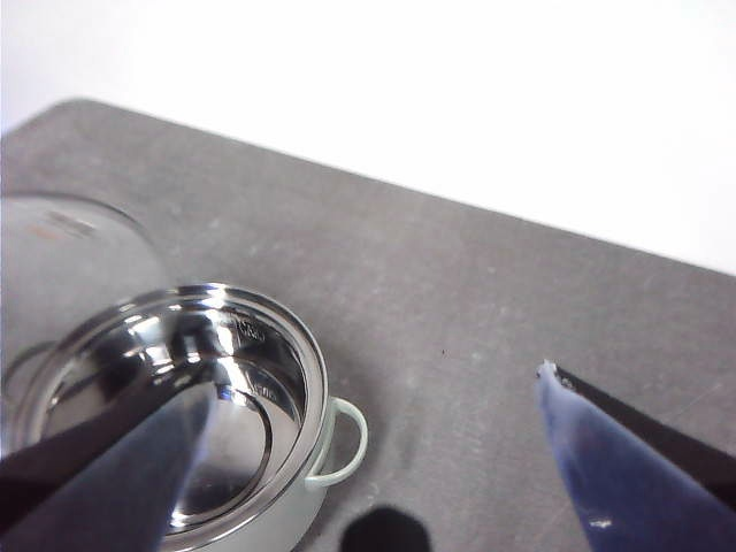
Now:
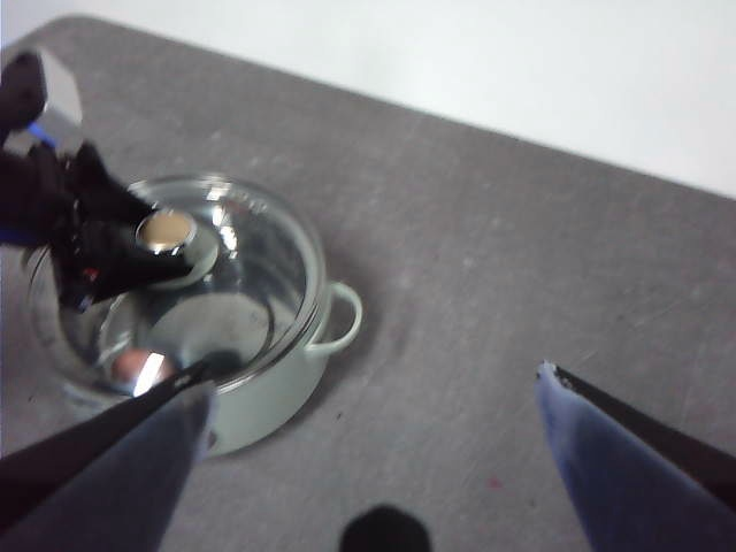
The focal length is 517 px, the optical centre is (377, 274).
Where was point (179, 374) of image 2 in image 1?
on the gripper
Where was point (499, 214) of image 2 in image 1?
[507, 301]
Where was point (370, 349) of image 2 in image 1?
[376, 460]
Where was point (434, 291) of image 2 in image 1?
[442, 390]
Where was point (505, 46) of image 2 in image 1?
[506, 132]
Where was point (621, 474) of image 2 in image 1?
on the gripper
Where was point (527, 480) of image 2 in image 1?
out of view
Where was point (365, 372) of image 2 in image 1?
[370, 488]
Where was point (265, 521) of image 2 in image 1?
out of view
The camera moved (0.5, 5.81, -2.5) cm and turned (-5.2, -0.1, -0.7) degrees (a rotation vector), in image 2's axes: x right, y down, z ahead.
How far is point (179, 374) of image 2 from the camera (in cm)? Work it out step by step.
In image 1: it moves with the camera, so can't triangulate
Depth: about 11.5 cm
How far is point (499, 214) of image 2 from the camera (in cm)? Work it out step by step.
In image 1: (507, 301)
Lens distortion: small
Without the rotation = (507, 301) rotated by (5.2, 0.1, 0.7) degrees = (508, 256)
Disparity in y = 256 - 214 = 42 px
Pixels from centre = 256 - 274 = -18 px
Depth = (focal length * move down - pixels from centre * move ahead) / disparity = (517 * 5.81 - (-18) * (-2.5)) / 42 = (3003.77 - 45) / 42 = 2958.77 / 42 = 70.4 cm
